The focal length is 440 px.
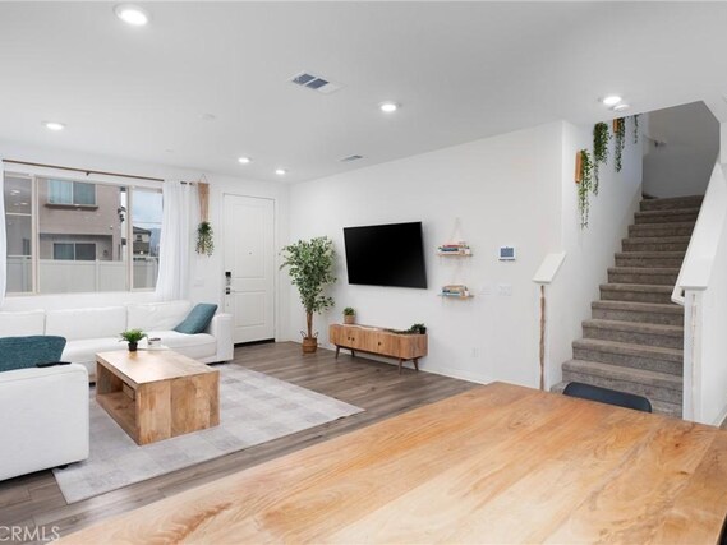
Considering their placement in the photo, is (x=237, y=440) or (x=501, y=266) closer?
(x=237, y=440)

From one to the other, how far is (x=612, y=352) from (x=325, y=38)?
3.80 meters

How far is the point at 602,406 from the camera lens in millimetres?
1740

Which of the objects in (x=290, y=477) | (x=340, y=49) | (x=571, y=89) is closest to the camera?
(x=290, y=477)

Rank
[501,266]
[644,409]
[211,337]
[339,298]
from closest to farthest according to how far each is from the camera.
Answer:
[644,409]
[501,266]
[211,337]
[339,298]

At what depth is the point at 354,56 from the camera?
9.72ft

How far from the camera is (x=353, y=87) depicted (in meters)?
3.48

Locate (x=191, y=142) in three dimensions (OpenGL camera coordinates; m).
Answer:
(-1.98, 1.50, -5.11)

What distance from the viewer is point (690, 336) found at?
10.4 ft

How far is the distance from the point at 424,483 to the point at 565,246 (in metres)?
3.81

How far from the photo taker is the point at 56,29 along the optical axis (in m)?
2.69

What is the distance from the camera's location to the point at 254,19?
2536mm

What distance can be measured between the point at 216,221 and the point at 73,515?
5016 millimetres

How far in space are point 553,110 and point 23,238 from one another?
6.12m

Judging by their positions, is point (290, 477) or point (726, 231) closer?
point (290, 477)

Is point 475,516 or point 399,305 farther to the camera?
point 399,305

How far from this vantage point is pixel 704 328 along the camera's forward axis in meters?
3.17

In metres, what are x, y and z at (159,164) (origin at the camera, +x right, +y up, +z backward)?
(-2.88, 1.53, -6.28)

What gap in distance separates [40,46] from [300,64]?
167cm

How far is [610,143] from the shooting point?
5.20 m

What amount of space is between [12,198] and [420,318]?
5211 mm

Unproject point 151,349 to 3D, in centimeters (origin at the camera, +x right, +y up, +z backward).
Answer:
(-210, -76, -441)

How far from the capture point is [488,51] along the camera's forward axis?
9.43 feet
